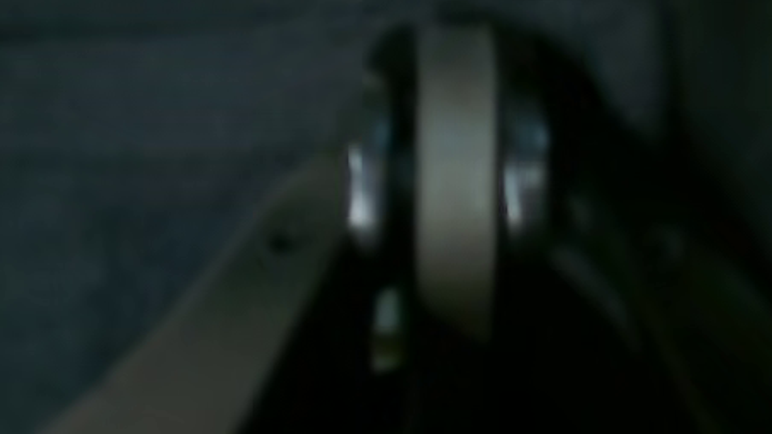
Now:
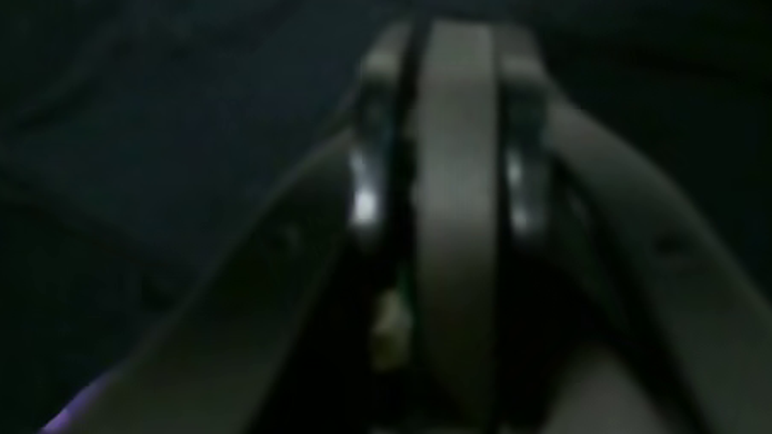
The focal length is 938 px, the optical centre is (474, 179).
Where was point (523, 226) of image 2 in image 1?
on the gripper
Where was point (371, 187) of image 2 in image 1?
on the gripper
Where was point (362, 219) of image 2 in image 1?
on the gripper
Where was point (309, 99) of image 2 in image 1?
out of view
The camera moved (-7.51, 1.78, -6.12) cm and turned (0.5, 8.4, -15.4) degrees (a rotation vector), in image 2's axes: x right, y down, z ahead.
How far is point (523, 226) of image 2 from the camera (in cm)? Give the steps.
Match in image 1: it moves with the camera, so can't triangulate
Depth by eye ≈ 9.2 cm
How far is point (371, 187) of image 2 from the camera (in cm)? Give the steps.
Match in image 1: it moves with the camera, so can't triangulate
Depth by eye ≈ 9.2 cm
